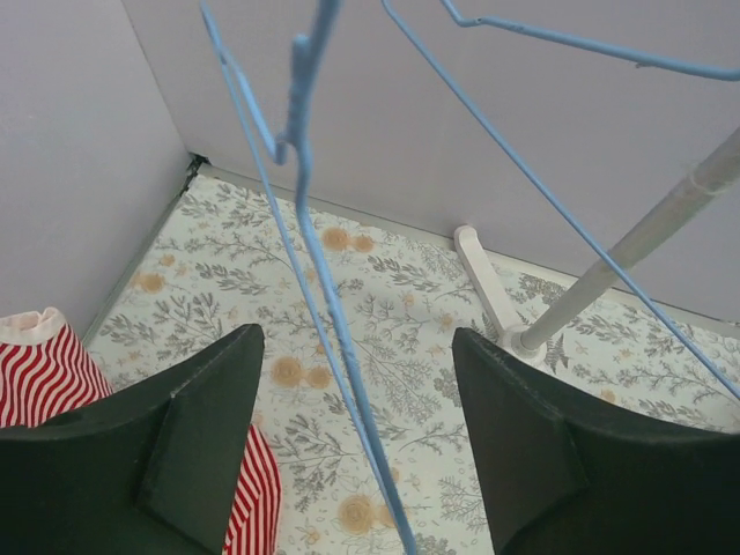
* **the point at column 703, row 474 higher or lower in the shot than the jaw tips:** lower
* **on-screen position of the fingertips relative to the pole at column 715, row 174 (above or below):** below
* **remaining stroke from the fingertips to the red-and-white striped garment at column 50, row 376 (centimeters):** 8
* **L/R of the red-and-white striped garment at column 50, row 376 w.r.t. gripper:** left
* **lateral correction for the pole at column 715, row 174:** right
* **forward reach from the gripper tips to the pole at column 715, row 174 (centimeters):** 13
